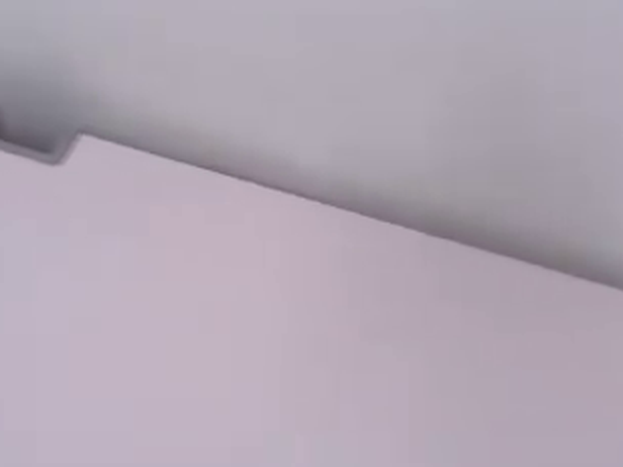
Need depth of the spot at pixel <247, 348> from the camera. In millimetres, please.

401

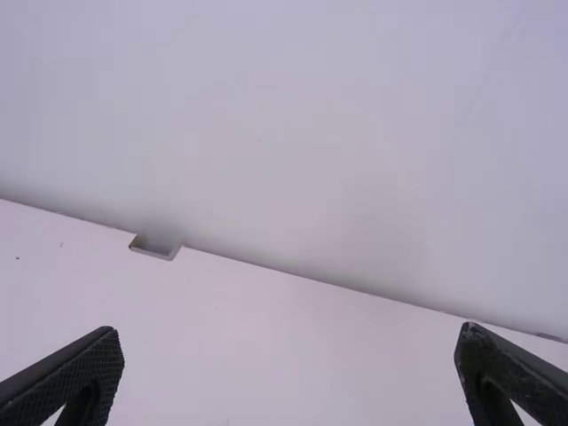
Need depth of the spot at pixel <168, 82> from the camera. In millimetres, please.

374

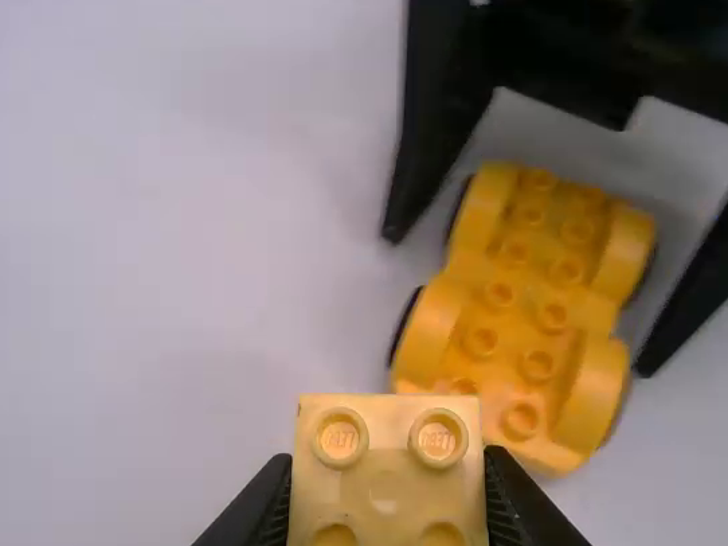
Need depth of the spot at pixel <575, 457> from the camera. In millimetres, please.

125

